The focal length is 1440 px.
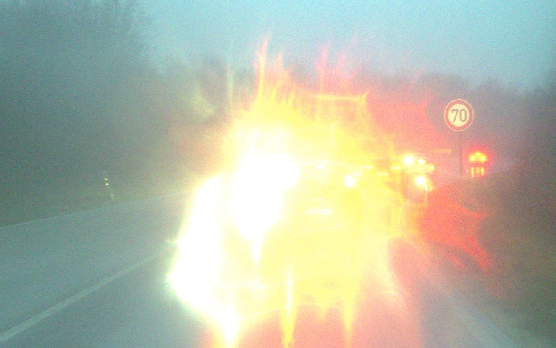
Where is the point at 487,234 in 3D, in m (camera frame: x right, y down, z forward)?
(4.95, 1.41, 33.83)

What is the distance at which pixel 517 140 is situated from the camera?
33.6 m

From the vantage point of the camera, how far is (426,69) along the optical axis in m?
34.0

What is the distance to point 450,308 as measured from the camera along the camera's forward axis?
34.1 meters

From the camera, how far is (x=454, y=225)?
33.9m

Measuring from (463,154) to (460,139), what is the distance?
35cm

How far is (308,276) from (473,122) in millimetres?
9335

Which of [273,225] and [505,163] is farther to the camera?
[505,163]

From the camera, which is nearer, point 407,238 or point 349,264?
point 349,264

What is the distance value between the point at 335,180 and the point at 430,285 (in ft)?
28.8

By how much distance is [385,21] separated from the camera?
34.1 meters

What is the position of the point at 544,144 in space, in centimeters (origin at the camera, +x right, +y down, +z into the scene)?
(626, -68, 3368)

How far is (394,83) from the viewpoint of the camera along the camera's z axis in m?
34.3

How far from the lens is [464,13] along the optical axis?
3381 cm

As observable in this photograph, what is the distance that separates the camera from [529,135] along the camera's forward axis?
111 ft

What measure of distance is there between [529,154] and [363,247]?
9105mm

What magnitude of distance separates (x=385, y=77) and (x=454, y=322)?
602 cm

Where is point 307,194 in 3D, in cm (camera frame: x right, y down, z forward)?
(53, 38, 2617)

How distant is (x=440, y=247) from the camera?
3406 centimetres

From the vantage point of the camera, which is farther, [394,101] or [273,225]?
[394,101]

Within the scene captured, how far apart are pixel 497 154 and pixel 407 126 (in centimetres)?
222
